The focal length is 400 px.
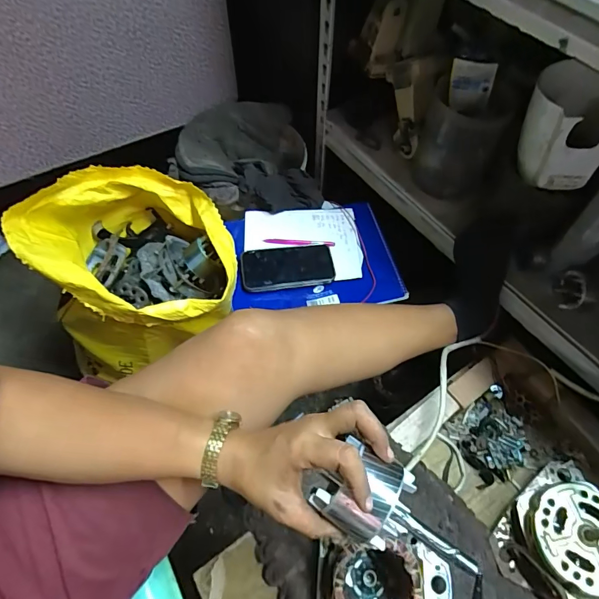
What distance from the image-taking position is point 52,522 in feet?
1.209

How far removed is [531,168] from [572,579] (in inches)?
20.63

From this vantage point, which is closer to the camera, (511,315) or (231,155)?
(511,315)

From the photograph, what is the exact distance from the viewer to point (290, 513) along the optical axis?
0.319m

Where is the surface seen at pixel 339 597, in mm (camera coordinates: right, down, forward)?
(44, 313, 440)

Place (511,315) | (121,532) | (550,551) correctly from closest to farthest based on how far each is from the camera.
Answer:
(121,532) < (550,551) < (511,315)

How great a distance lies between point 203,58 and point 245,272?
497mm

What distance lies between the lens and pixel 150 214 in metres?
0.781

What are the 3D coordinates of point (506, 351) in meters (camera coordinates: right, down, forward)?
(0.332, 0.083, 0.626)

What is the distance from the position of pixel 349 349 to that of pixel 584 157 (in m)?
0.415

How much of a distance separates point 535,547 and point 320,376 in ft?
1.112

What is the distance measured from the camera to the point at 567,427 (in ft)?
1.994

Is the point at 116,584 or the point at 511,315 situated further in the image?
the point at 511,315

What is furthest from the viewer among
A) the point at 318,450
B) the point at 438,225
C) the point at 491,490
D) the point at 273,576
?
the point at 438,225

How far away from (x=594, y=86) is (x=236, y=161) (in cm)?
61.6

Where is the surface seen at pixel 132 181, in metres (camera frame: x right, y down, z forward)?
(-0.270, -0.194, 0.658)

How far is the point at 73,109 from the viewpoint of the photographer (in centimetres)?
78.7

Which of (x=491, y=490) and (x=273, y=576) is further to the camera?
(x=491, y=490)

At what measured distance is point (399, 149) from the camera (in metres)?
0.772

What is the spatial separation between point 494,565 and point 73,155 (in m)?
1.027

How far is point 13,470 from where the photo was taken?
34.9cm

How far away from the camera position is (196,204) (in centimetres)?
67.3

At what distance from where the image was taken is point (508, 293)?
2.090 ft
